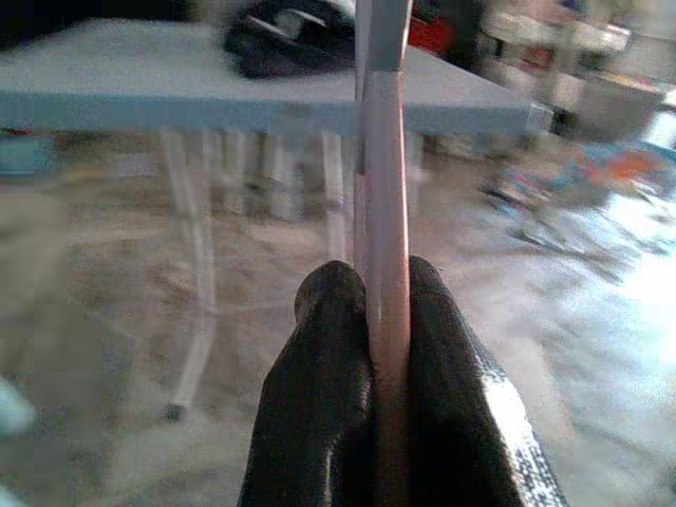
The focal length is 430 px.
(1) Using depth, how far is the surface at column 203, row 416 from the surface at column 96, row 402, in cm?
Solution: 25.8 centimetres.
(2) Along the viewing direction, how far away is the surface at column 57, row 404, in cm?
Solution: 99.3 centimetres.
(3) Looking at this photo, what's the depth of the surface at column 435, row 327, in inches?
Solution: 2.7 inches.
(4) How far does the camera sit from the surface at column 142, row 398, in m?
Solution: 1.012 metres.
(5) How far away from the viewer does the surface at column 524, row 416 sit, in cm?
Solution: 6.2 centimetres.
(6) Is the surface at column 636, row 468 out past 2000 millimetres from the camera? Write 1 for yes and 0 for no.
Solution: 0
